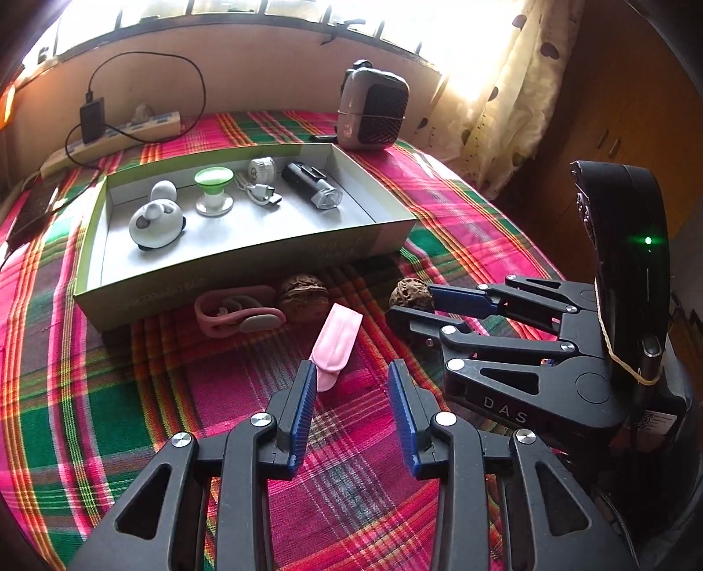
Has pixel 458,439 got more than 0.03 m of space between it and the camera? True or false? true
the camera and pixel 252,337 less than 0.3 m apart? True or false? true
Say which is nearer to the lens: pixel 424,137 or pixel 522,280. Pixel 522,280 is nearer.
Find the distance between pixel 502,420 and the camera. Maybe 0.089 m.
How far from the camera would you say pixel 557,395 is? Estimated at 0.074 m.
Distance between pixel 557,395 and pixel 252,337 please It's about 0.150 m.
